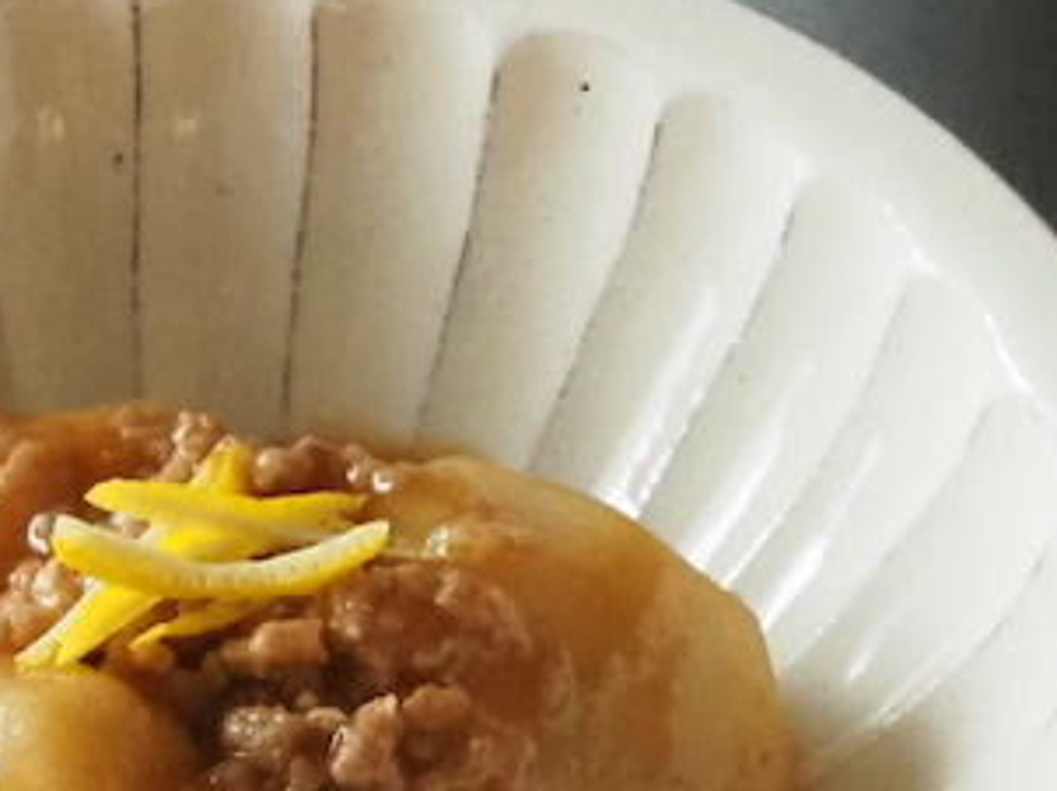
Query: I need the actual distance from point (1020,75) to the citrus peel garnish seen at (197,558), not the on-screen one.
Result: roughly 12.5 cm
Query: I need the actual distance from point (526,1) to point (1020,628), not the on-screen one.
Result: roughly 6.9 cm
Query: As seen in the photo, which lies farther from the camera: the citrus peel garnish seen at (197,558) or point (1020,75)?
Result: Point (1020,75), it's more distant.
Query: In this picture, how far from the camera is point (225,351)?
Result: Looks like 39.8 cm.
